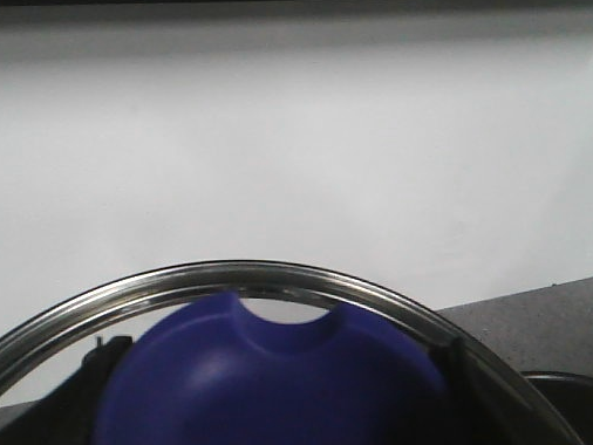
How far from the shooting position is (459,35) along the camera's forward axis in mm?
404

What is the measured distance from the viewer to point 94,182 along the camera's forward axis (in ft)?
1.178

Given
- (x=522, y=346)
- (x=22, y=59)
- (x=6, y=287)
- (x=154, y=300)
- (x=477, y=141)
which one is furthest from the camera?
(x=522, y=346)

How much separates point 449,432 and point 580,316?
539 mm

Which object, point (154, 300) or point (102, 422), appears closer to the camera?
point (102, 422)

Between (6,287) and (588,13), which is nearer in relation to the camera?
(6,287)

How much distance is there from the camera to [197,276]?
0.172 metres

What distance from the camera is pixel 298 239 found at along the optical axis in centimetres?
44.9

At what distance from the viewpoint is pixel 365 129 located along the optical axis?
0.415 m

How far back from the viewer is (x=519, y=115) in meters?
0.464

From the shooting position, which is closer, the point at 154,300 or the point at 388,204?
the point at 154,300

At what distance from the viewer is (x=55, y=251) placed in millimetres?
376

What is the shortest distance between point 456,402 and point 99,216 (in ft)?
1.045

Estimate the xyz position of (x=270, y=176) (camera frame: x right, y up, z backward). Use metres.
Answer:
(-0.019, 0.033, -0.407)

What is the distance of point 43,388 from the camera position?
17.17 inches

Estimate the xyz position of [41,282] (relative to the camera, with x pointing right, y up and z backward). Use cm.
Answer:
(-17.0, -4.0, -38.5)

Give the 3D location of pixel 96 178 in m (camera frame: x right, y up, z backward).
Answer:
(-0.125, 0.027, -0.359)

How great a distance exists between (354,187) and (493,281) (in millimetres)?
214

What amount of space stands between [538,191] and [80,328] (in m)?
0.458

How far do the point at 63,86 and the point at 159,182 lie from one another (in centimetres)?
8.5

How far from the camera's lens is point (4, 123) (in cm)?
32.0

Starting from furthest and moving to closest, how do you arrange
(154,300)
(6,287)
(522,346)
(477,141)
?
1. (522,346)
2. (477,141)
3. (6,287)
4. (154,300)

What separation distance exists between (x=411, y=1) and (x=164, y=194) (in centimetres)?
20.5
